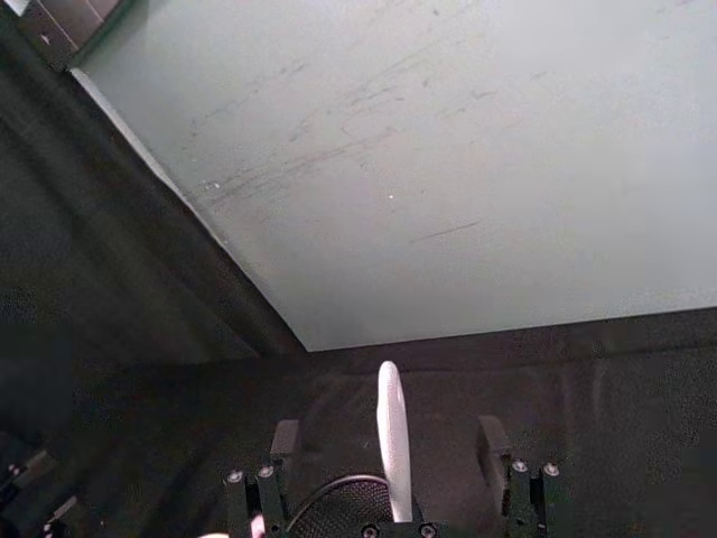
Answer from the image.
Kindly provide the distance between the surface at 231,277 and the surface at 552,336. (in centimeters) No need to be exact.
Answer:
72cm
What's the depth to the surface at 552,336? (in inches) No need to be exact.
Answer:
15in
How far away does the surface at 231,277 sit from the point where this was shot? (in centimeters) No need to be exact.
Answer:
95cm
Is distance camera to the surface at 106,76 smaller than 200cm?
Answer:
yes
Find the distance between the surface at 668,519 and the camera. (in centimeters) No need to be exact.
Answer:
25cm
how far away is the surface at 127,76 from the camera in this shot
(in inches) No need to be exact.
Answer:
30in
